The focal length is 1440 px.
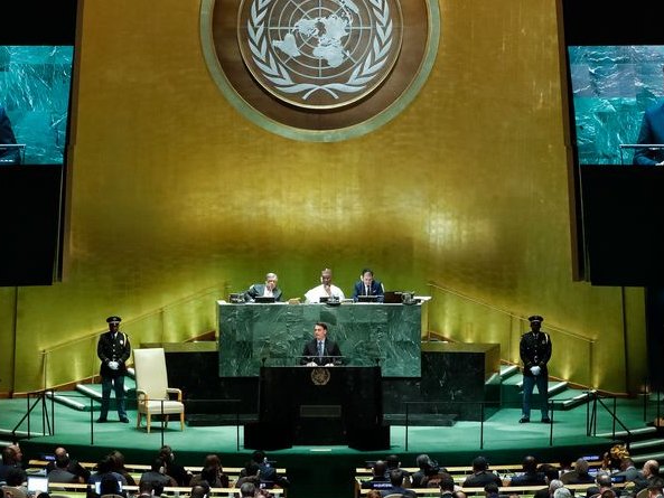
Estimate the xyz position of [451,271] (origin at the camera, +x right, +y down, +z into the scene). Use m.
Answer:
(1.76, 0.33, 21.13)

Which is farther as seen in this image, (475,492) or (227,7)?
(227,7)

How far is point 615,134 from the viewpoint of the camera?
18.3 metres

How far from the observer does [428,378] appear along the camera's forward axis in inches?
740

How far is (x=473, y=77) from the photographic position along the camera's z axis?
20.9 meters

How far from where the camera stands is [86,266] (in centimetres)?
2069

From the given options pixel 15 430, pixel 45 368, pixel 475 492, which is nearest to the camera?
pixel 475 492

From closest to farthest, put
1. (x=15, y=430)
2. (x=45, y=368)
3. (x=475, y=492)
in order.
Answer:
(x=475, y=492) < (x=15, y=430) < (x=45, y=368)

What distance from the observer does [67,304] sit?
2055 cm

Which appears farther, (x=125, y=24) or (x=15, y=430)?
(x=125, y=24)

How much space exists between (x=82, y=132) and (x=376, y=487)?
9096 millimetres

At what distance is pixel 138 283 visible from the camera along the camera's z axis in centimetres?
2089

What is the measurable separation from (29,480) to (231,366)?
5321 millimetres

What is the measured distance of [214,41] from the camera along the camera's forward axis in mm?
20980

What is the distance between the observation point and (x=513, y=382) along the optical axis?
19815mm

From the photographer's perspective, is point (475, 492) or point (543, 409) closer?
point (475, 492)

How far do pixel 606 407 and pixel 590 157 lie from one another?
316 cm

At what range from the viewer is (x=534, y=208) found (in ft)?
68.2

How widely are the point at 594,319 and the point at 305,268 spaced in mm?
4256

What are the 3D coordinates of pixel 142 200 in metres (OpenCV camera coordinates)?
(-2.76, -0.70, 20.92)

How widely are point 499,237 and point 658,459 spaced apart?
15.4 ft

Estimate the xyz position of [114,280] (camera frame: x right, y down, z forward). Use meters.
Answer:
(-3.15, 0.46, 20.80)

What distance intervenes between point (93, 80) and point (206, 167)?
81.1 inches
